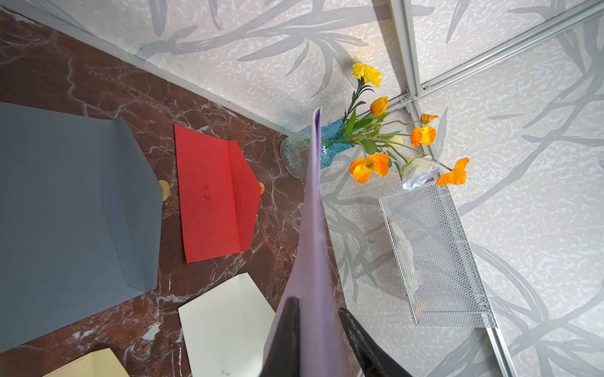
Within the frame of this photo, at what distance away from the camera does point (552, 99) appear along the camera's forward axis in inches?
21.65

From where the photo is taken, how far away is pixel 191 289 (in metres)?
0.32

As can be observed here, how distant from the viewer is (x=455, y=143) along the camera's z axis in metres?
0.65

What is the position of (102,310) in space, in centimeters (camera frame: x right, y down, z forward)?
(-22.1, 12.7, 23.5)

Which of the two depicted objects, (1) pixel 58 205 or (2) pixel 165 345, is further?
(2) pixel 165 345

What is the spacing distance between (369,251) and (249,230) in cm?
50.7

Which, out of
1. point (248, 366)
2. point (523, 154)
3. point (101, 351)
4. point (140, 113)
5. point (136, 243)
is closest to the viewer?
point (101, 351)

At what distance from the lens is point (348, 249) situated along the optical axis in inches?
31.80

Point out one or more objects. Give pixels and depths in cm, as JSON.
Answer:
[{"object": "grey envelope", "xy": [63, 211], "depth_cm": 23.0}]

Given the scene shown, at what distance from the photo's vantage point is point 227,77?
0.47 m

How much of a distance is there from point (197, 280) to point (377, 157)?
1.181ft

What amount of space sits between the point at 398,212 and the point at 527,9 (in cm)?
55.0

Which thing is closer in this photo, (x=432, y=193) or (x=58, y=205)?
(x=58, y=205)

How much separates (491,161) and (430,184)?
0.536 ft

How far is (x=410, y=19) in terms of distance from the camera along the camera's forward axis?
1.306 feet

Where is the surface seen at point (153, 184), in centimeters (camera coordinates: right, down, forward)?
(-18.7, -0.5, 26.7)

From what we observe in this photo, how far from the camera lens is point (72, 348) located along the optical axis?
21.1cm

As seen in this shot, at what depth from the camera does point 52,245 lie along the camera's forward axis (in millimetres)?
217
